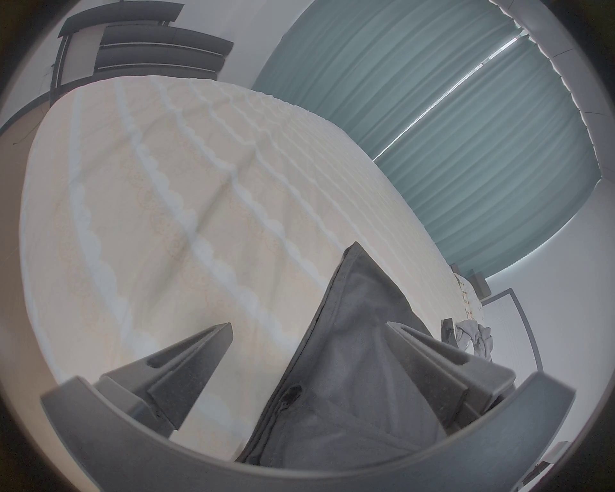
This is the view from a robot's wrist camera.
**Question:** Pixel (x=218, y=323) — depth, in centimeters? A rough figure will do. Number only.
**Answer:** 10

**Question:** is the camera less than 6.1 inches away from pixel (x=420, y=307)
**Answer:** no

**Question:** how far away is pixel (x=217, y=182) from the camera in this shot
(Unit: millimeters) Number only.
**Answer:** 159

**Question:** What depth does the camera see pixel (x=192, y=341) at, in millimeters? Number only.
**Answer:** 63

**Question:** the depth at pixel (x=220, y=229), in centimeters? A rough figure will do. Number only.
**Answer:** 14

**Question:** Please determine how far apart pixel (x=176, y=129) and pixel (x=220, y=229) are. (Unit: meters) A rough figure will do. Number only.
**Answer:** 0.17

